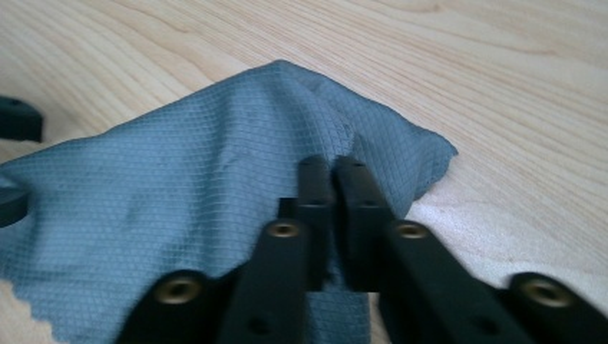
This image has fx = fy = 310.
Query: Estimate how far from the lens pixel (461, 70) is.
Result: 16.3 cm
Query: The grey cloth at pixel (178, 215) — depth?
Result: 13.1 cm
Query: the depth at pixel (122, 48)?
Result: 19.2 cm
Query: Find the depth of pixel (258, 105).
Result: 12.7 cm
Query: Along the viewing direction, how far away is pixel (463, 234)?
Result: 13.1 cm
